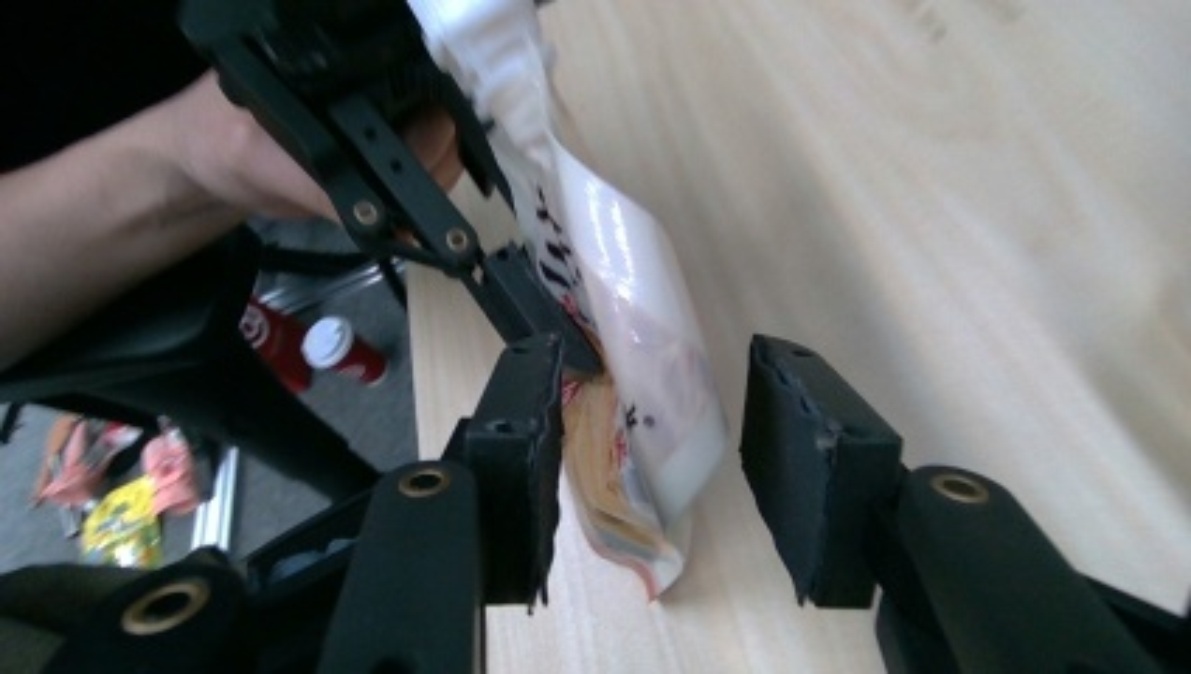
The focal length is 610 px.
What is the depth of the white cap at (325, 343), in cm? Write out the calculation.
Actual size ≈ 9.5 cm
Edges: (308, 361), (348, 321)
Size in the image = √((348 − 308)² + (361 − 321)²) = 57 px
Depth = focal length × actual size ÷ size in the image = 610 × 9.5 ÷ 57 = 101.7 cm
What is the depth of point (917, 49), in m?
0.254
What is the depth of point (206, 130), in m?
0.215
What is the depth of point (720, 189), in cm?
26.0
